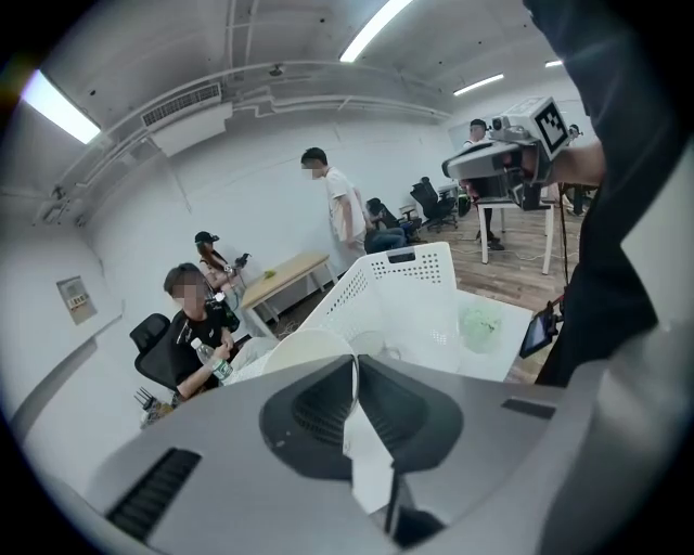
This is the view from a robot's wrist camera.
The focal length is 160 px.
Find the real distance, not the image one, between the spot at pixel <310, 300> and the spot at pixel <425, 280>. Tell me briefly.
~2.36 meters
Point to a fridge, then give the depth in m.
I can't answer that: there isn't a fridge in the photo.
basket visible?
Yes.
For this image, determine the depth of the spot at pixel <411, 224>. Tell me briefly.
2.70 meters.
